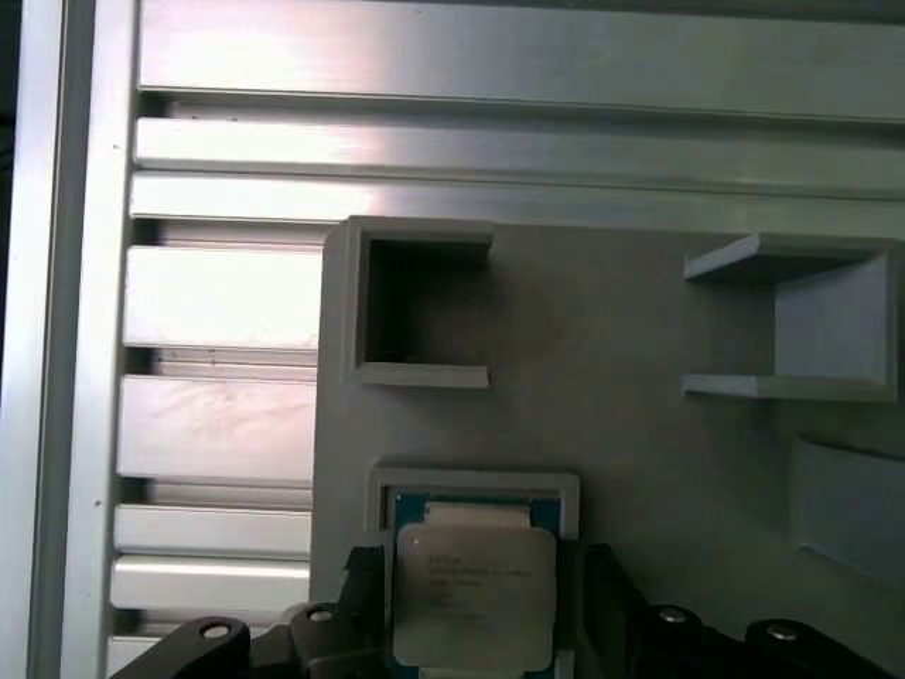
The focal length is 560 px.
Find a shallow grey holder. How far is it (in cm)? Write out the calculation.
Position in the image: (835, 283)
Edge pixels: (789, 398), (791, 237)
Apparent size = √((791 − 789)² + (398 − 237)²) = 161 px
True size ≈ 3.7 cm
Depth = focal length × true size / apparent size = 560 × 3.7 / 161 = 12.9 cm
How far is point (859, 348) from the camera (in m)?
0.133
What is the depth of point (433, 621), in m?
0.148
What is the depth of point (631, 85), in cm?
17.5
